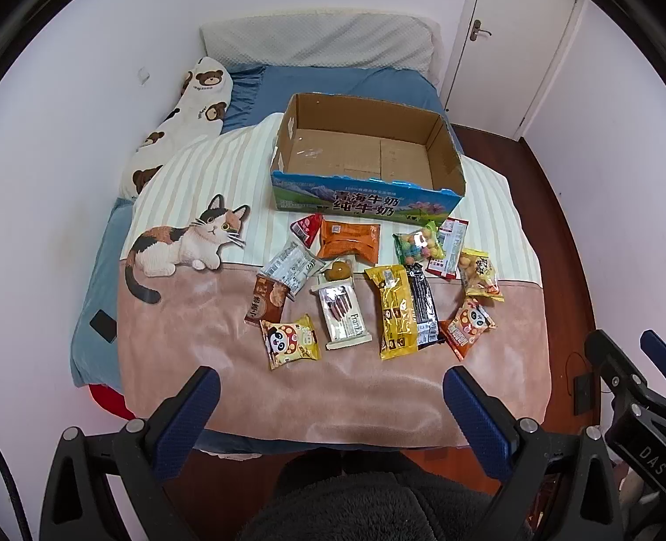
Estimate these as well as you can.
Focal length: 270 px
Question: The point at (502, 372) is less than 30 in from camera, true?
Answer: yes

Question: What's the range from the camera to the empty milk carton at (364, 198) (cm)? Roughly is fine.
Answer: 45 cm

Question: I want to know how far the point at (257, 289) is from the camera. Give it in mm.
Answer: 436 mm

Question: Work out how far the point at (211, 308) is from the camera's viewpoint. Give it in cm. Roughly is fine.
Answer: 42 cm

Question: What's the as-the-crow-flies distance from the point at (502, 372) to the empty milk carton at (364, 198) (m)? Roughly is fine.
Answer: 0.39 m

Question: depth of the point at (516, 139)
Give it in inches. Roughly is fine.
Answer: 72 in

